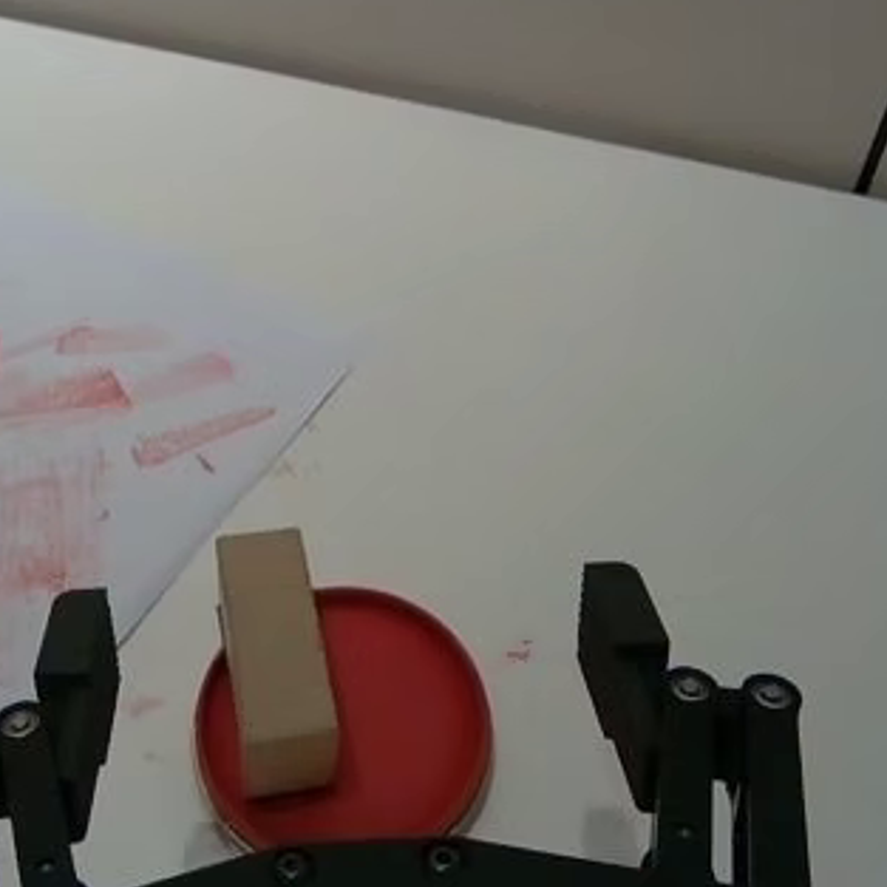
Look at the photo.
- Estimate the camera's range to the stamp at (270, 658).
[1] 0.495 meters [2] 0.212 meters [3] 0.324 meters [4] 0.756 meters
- [2] 0.212 meters
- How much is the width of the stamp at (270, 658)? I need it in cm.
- 1.9 centimeters
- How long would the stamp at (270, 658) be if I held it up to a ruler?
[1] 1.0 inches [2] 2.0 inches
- [2] 2.0 inches
